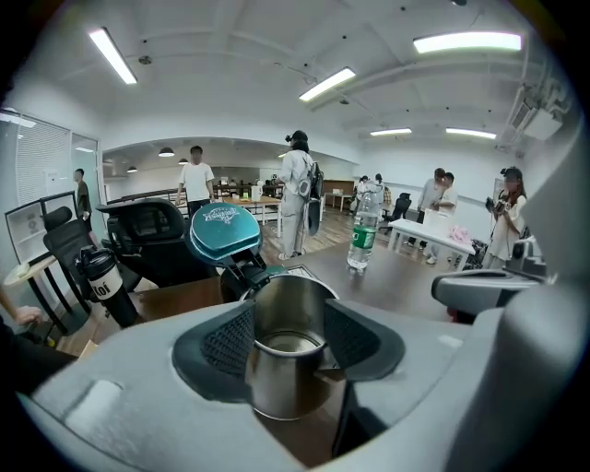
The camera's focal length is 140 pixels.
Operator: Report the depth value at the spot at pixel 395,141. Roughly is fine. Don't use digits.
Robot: Three hundred seventy centimetres
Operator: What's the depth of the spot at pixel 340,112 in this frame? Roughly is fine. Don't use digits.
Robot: Three hundred thirty centimetres
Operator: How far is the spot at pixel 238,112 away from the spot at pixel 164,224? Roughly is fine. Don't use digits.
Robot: Three hundred sixty-nine centimetres
